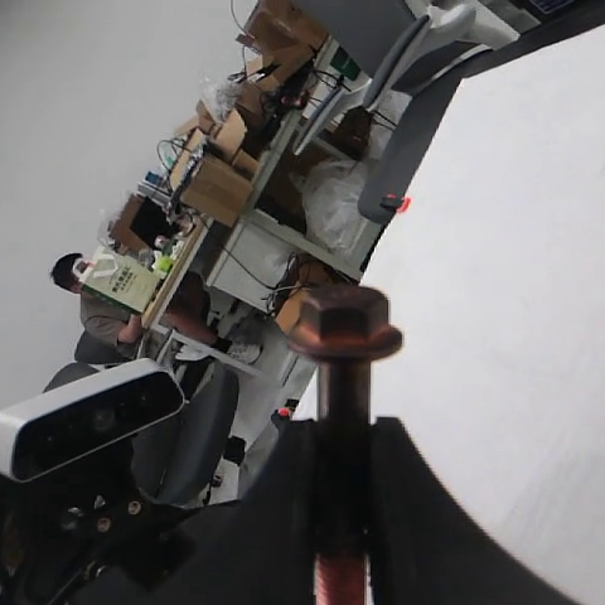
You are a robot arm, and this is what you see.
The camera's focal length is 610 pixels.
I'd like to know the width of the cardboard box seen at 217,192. About 18.8 centimetres.
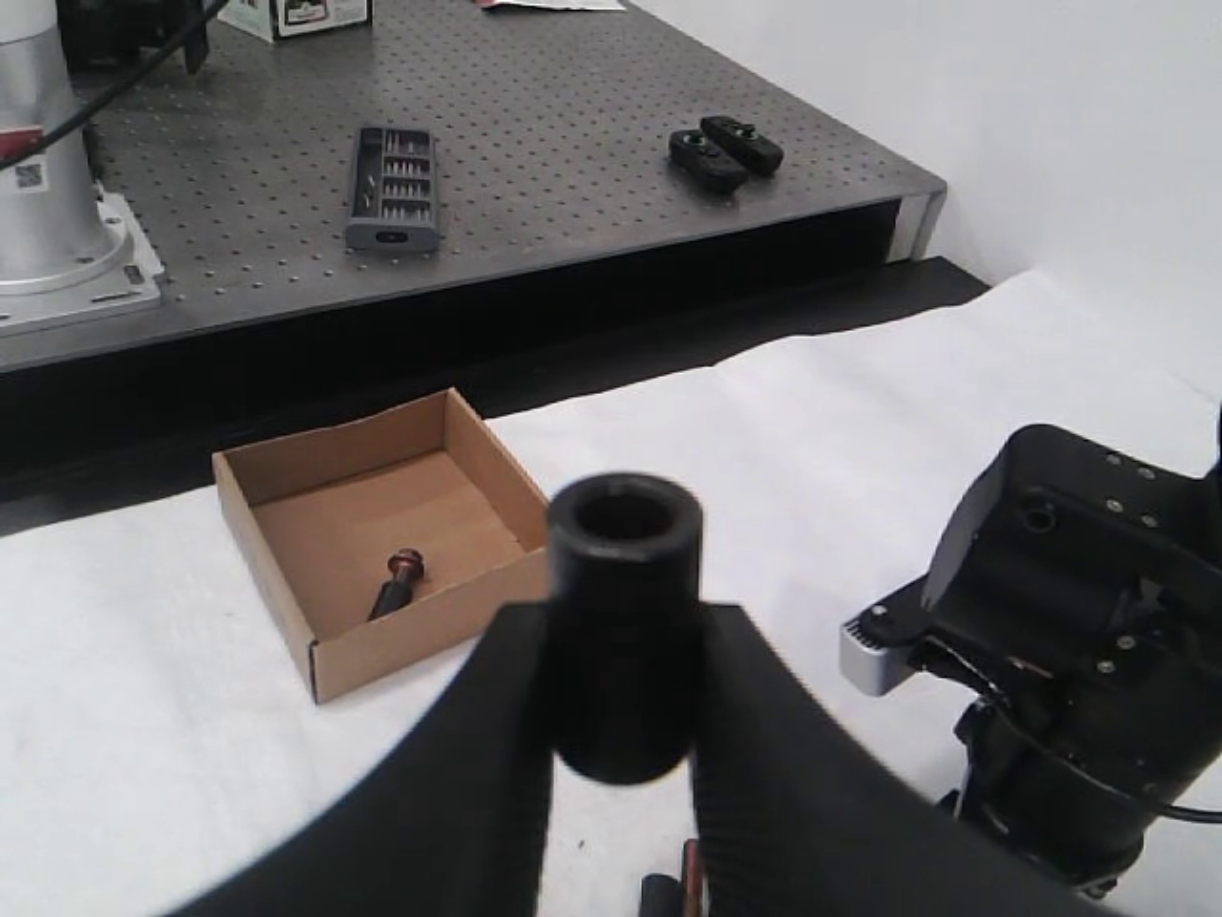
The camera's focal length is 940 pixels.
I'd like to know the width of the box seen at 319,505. About 15.4 centimetres.
